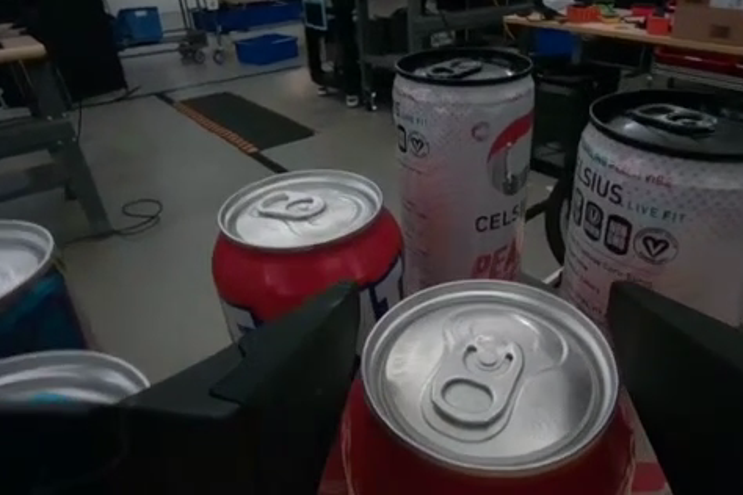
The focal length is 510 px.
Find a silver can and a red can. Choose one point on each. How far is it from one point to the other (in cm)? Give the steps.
Silver can: at (461, 86), depth: about 18.0 cm
Red can: at (308, 226), depth: about 15.7 cm
Difference across the image: about 6.9 cm
Depth difference = 18.0 - 15.7 = 2.3 cm
Total distance = sqrt(difference across the image^2 + depth difference^2) = sqrt(6.9^2 + 2.3^2) = 7.3 cm
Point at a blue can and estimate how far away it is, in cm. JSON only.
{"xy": [8, 317], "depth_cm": 11.0}
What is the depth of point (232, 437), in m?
0.056
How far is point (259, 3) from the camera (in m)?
4.718
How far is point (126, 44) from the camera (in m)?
4.432
